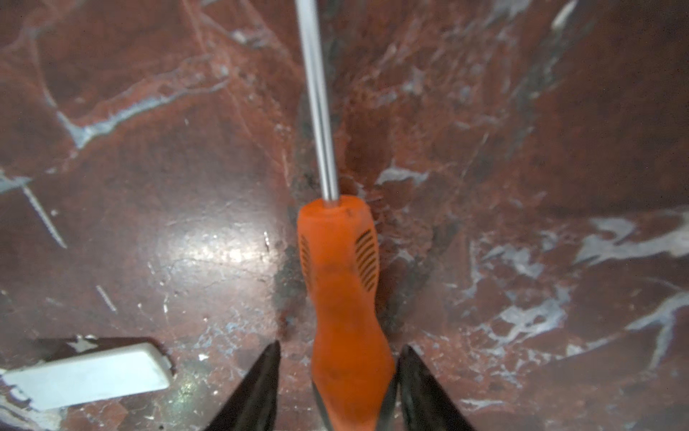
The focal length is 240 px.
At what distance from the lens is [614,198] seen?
7.4cm

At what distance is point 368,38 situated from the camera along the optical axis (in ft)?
0.19

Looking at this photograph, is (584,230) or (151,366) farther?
(151,366)

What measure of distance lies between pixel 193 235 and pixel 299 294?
1.64 inches

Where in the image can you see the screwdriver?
(343, 298)

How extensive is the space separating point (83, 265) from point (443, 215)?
0.13m

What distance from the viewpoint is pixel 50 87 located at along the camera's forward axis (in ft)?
0.21

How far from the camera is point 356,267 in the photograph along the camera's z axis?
2.47 inches

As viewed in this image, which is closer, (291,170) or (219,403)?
(291,170)

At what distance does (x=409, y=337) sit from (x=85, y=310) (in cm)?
13.2

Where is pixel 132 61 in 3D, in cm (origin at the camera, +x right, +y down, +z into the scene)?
(-5.1, -3.7, 6.1)

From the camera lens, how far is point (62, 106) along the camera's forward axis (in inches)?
2.57

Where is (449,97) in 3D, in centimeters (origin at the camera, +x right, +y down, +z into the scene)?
(3.0, -2.9, 6.3)

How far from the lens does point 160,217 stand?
79 mm

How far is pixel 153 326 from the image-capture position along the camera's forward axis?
0.329ft

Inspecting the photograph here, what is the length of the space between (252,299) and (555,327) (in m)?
0.12

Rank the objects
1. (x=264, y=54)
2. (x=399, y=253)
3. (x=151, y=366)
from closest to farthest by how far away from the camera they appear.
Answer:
(x=264, y=54), (x=399, y=253), (x=151, y=366)

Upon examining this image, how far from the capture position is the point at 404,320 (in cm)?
9.7
